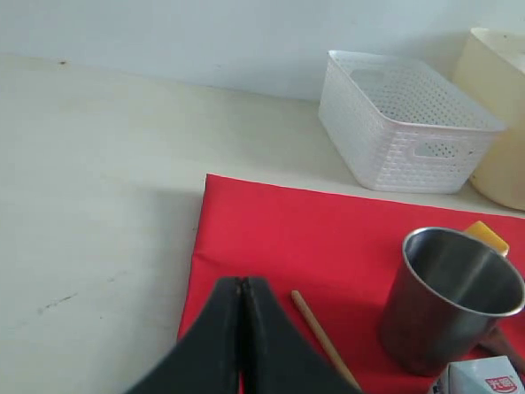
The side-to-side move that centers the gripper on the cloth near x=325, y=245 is 2.9 in right.
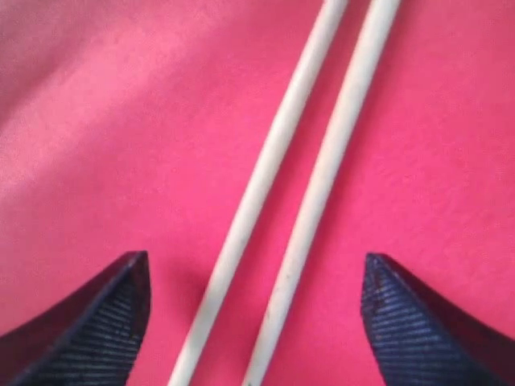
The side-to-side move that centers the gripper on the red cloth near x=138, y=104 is 1.4 in left.
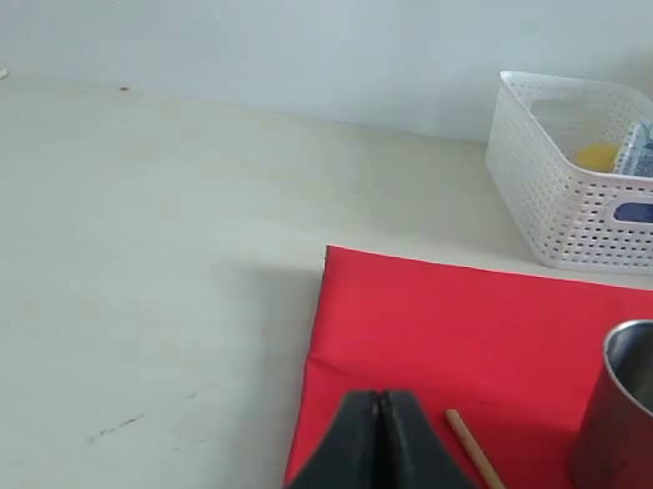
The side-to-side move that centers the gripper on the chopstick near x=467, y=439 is 1.8 in right.
